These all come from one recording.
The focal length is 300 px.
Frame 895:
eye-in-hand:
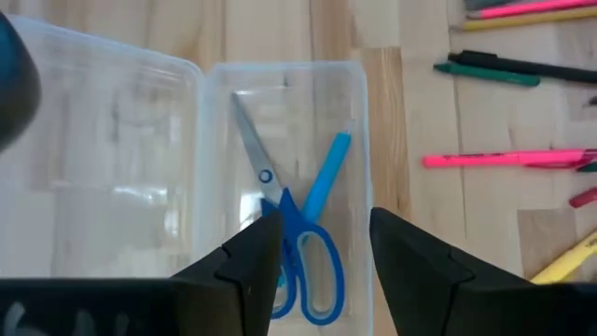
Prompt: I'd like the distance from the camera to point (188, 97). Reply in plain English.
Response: The camera's distance to point (188, 97) comes out to 0.269 meters.

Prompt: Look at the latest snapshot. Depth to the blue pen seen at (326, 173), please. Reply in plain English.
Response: The camera is separated from the blue pen seen at (326, 173) by 0.245 meters.

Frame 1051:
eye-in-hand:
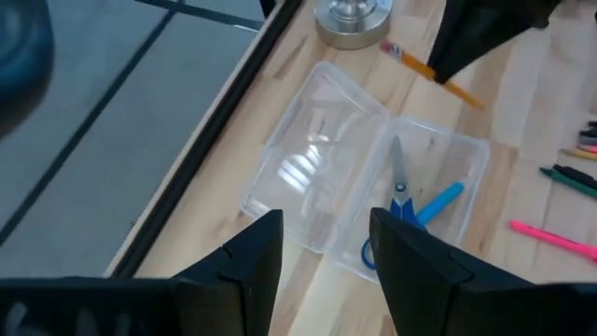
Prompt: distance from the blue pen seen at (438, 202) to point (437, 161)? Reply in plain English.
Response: distance from the blue pen seen at (438, 202) to point (437, 161) is roughly 0.063 meters

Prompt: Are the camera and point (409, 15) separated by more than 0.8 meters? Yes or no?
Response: no

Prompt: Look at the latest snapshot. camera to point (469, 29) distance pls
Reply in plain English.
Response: Point (469, 29) sits 0.220 meters from the camera.

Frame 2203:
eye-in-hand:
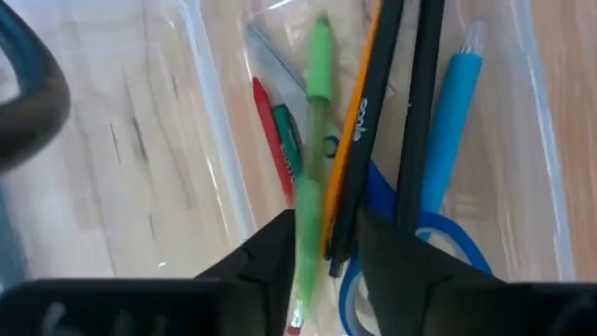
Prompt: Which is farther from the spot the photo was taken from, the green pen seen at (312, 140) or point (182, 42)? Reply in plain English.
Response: Comparing point (182, 42) and the green pen seen at (312, 140), the more distant object is point (182, 42).

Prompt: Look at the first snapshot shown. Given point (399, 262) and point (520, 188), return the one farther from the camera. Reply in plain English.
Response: Of point (399, 262) and point (520, 188), the more remote from the camera is point (520, 188).

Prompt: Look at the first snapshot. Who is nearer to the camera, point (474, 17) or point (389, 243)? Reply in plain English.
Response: Of point (474, 17) and point (389, 243), the one in front from the camera's view is point (389, 243).

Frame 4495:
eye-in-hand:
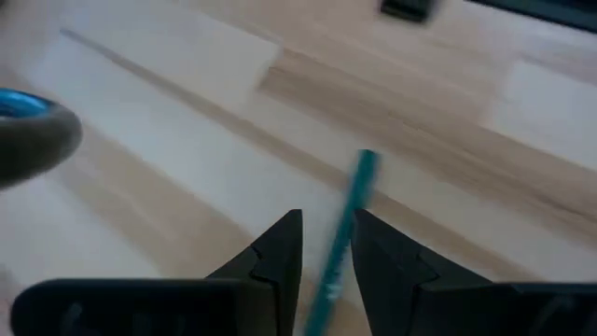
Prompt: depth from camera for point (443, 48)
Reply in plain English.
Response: Point (443, 48) sits 0.131 meters from the camera.

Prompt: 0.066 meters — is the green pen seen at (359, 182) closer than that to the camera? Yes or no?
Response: no

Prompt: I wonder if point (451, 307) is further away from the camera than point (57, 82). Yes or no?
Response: no

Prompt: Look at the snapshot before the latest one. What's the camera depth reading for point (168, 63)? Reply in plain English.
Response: Measured from the camera, point (168, 63) is 0.184 meters away.

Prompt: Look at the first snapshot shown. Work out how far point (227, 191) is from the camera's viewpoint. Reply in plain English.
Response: The depth at point (227, 191) is 0.259 meters.

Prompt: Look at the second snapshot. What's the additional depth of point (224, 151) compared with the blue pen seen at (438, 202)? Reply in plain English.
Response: The depth gap between the blue pen seen at (438, 202) and the farther point (224, 151) is 0.098 meters.

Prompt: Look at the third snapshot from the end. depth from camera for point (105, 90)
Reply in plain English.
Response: The distance from the camera to point (105, 90) is 1.749 meters.

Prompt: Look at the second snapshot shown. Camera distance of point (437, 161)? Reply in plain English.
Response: Point (437, 161) has a depth from the camera of 0.403 meters.

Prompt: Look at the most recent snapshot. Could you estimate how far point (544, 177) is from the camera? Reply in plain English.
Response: Looking through the camera, point (544, 177) is about 0.110 meters away.

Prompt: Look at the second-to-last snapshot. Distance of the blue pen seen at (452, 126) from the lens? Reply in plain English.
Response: The distance between the lens and the blue pen seen at (452, 126) is 0.132 meters.

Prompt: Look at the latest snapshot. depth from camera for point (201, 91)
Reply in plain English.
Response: Seen from the camera, point (201, 91) lies at a depth of 0.157 meters.

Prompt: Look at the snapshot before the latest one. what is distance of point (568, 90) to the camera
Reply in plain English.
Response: Relative to the camera, point (568, 90) sits at a depth of 0.130 meters.

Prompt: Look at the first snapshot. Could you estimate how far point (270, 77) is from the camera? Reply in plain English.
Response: Measured from the camera, point (270, 77) is 0.269 meters away.

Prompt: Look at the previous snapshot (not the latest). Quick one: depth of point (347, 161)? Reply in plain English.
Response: Point (347, 161) is at a depth of 0.135 meters.

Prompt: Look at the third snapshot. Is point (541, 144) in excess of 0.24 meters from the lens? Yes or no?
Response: no

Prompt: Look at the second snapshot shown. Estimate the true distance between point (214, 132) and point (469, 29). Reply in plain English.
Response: A string stretched from point (214, 132) to point (469, 29) would measure 0.365 meters.

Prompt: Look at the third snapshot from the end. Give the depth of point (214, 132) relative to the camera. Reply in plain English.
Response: The camera sees point (214, 132) at a depth of 0.473 meters.

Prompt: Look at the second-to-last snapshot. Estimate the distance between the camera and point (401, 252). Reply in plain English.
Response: By my estimate, point (401, 252) is 0.071 meters from the camera.

